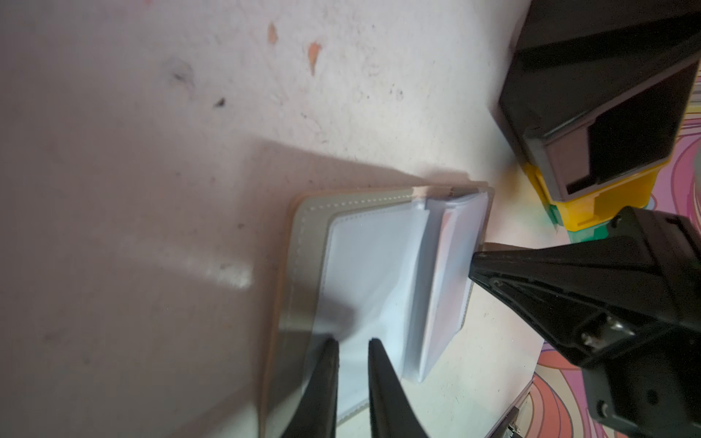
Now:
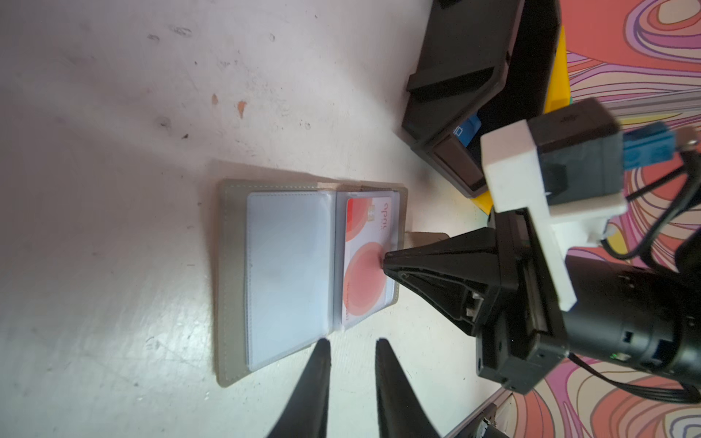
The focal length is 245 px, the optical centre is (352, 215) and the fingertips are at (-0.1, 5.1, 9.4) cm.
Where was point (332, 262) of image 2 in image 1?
[412, 292]
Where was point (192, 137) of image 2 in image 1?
[231, 104]
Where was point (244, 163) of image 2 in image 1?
[311, 153]
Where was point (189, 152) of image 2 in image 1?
[226, 133]
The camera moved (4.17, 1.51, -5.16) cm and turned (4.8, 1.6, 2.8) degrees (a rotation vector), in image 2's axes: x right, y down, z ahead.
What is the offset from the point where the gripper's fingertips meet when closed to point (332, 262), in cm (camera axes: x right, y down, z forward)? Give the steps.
Same point in image 1: (412, 292)
Lens distortion: small
Without the rotation = (412, 292) rotated by (-4.8, -1.6, -2.8) degrees = (411, 312)
Shift in x = 411 - 332 = 79 px
Pixels from centre = 411 - 352 = 59 px
Depth = (focal length × move right - pixels from centre × move ahead) / shift = (245 × 4.17 - 59 × (-5.16)) / 79 = (1021.65 - (-304.44)) / 79 = 1326.09 / 79 = 16.8 cm
Right of the camera ≈ -1.3 cm
Down from the camera ≈ 3.0 cm
From the fingertips = (right, down, depth) - fingertips = (-1.3, 3.0, 16.8) - (-0.1, 5.1, 9.4) = (-1.2, -2.1, 7.4) cm
Between the fingers? no
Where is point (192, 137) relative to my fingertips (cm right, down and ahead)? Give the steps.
Same point in image 1: (231, 104)
Lens distortion: small
Without the rotation = (231, 104) rotated by (-4.8, -1.6, -2.8) degrees = (222, 133)
Shift in x = 222 - 192 = 30 px
Pixels from centre = 222 - 352 = -130 px
Depth = (focal length × move right - pixels from centre × move ahead) / shift = (245 × 4.17 - (-130) × (-5.16)) / 30 = (1021.65 - 670.8) / 30 = 350.85 / 30 = 11.7 cm
Right of the camera ≈ -7.7 cm
Down from the camera ≈ -3.5 cm
From the fingertips = (right, down, depth) - fingertips = (-7.7, -3.5, 11.7) - (-0.1, 5.1, 9.4) = (-7.6, -8.6, 2.3) cm
Between the fingers? no
